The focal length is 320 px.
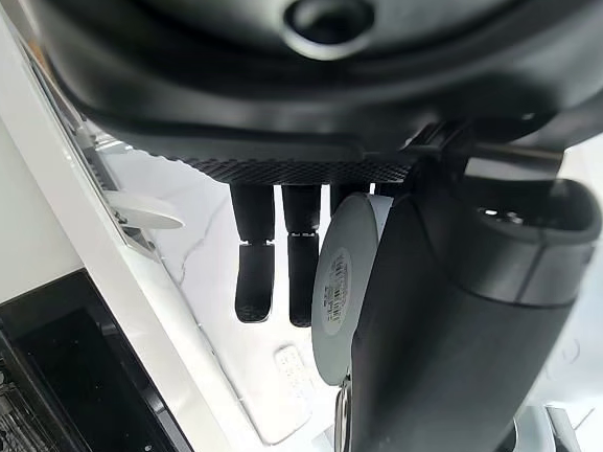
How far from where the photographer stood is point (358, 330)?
0.08m

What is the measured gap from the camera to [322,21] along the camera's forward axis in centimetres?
4.9

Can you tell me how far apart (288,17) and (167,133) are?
30 millimetres

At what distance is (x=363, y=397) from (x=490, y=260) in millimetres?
48

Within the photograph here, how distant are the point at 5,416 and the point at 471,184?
0.52 m

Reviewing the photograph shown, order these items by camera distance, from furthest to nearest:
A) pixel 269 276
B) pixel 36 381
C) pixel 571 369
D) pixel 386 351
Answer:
pixel 36 381 > pixel 269 276 > pixel 571 369 > pixel 386 351

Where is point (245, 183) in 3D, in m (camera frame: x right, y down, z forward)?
(-0.022, -0.016, 0.127)

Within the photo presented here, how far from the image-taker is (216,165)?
9.2cm

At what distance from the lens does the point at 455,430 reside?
0.06 m

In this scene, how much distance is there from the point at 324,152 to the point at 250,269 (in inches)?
4.03

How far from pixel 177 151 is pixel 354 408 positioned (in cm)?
7.5

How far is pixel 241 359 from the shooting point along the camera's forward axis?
0.64m

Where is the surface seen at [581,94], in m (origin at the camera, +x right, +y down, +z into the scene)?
(0.043, -0.020, 0.047)

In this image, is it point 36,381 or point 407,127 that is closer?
point 407,127

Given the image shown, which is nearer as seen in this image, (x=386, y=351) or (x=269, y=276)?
(x=386, y=351)

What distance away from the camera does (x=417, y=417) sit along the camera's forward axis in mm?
65

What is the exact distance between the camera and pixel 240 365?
0.64 m

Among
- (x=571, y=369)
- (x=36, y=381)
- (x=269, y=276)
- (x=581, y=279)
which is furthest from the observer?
(x=36, y=381)

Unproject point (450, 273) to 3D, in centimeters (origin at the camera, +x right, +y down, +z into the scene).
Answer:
(2.6, 0.8, 5.4)

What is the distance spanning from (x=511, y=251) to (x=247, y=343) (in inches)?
25.77

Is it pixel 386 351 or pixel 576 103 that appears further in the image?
pixel 386 351

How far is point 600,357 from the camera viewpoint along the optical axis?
0.09m

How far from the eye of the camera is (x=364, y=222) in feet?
0.31
